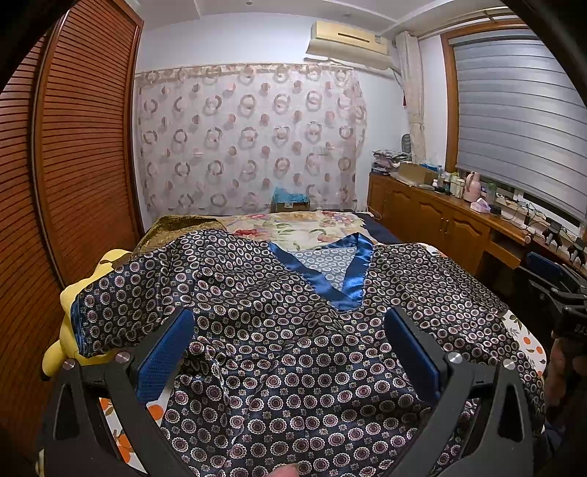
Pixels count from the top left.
What's the depth of the spot at pixel <286, 401> in this frame?
Answer:
Depth: 0.17 metres.
How far away from the viewer does the bed near <294, 228> sit? It may not be in the frame, in which case answer "missing".
Answer:
The camera is 1.24 metres from the bed near <294, 228>.
